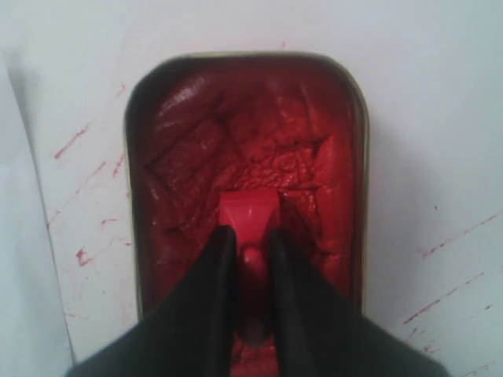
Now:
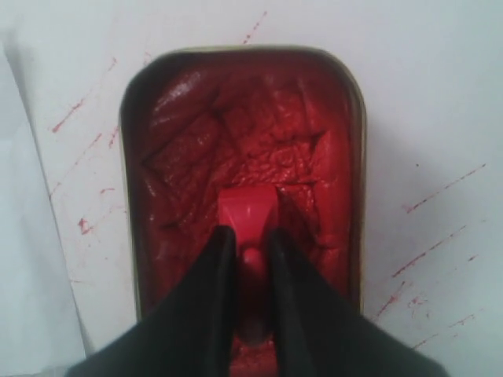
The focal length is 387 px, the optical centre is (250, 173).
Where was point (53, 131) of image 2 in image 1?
[55, 157]
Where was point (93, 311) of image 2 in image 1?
[88, 346]
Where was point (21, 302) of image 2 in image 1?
[13, 334]
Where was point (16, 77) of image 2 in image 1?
[18, 100]
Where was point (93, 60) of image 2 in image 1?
[100, 85]
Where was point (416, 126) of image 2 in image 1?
[437, 168]
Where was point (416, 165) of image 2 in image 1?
[436, 208]
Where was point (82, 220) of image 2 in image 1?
[81, 251]
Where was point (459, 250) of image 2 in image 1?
[476, 297]
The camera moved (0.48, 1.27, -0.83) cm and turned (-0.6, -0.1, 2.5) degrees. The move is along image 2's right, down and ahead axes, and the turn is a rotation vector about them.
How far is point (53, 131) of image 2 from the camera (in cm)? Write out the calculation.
In image 1: (55, 157)
Lens distortion: small
Corrected for the turn = (55, 157) rotated by (0.6, 0.1, -2.5) degrees = (55, 161)
Disparity in y = 161 − 131 = 30 px
Pixels from centre = 161 − 173 = -12 px
Depth = (focal length × move down − pixels from centre × move ahead) / disparity = (387 × 1.27 − (-12) × (-0.83)) / 30 = (491.49 − 9.96) / 30 = 481.53 / 30 = 16.1 cm
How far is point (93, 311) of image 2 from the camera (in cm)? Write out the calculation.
In image 1: (88, 346)
Lens distortion: small
Corrected for the turn = (88, 346) rotated by (0.6, 0.1, -2.5) degrees = (97, 348)
Disparity in y = 348 − 311 = 37 px
Pixels from centre = 348 − 173 = 175 px
Depth = (focal length × move down − pixels from centre × move ahead) / disparity = (387 × 1.27 − 175 × (-0.83)) / 37 = (491.49 − (-145.25)) / 37 = 636.74 / 37 = 17.2 cm
